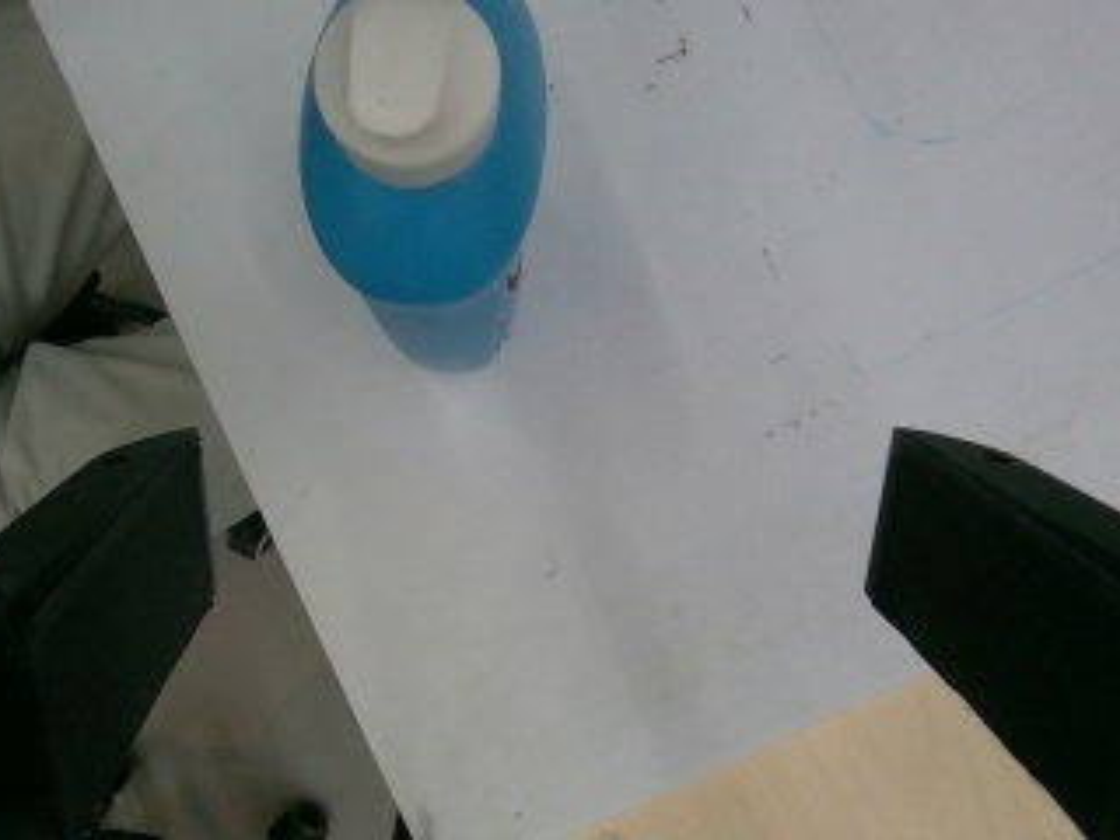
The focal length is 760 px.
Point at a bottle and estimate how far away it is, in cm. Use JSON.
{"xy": [425, 96], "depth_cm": 12.5}
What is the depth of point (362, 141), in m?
0.13
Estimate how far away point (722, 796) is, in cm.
31.1
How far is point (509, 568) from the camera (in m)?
0.32
